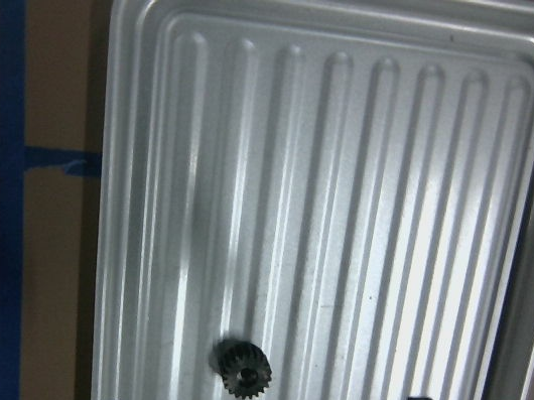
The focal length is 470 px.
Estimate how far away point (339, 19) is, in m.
0.19
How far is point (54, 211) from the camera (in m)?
0.19
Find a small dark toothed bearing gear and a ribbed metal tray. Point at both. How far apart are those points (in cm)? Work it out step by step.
Small dark toothed bearing gear: pixel (244, 368), depth ≈ 20.1 cm
Ribbed metal tray: pixel (318, 163), depth ≈ 19.8 cm
Gap in the image plane ≈ 9.3 cm
Depth gap = 20.1 − 19.8 = 0.3 cm
Total distance = √(gap in the image plane² + depth gap²) = √(9.3² + 0.3²) = 9.3 cm
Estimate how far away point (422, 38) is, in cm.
19.3
